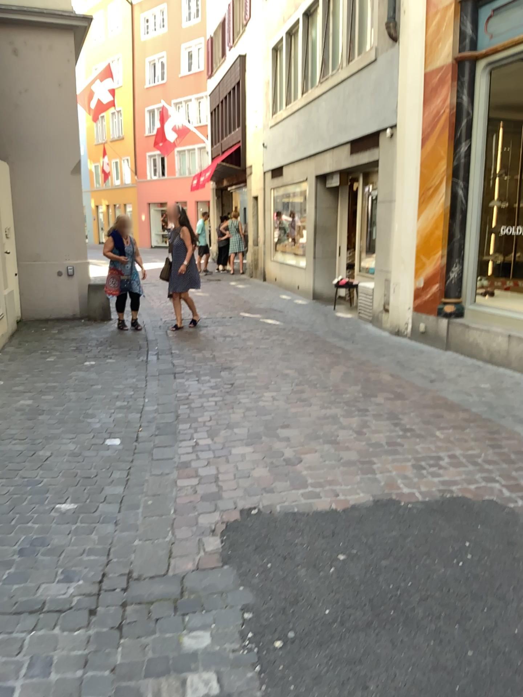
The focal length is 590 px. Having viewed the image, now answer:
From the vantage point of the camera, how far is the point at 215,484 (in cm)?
311

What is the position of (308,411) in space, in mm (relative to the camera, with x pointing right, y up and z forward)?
(334, -478, 4316)

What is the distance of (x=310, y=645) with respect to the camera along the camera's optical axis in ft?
6.33

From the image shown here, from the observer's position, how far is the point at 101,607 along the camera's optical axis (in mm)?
2139

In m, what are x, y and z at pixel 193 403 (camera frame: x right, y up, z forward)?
(-0.54, -0.44, 4.54)

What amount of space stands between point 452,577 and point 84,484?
1896 mm

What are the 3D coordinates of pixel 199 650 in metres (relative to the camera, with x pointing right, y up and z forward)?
(-0.21, -1.00, 1.92)

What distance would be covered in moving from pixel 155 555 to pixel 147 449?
4.00ft

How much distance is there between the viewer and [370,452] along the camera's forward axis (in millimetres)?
3539

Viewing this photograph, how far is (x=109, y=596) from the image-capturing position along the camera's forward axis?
7.21 ft

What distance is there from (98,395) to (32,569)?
8.09ft

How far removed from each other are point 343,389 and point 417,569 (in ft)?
8.59

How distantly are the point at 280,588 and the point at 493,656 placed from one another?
760 millimetres

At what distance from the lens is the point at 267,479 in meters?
3.16

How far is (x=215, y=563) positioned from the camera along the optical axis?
2396mm

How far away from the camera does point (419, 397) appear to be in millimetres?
4668

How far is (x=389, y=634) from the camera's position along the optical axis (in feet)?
6.45

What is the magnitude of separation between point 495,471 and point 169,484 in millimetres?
1811
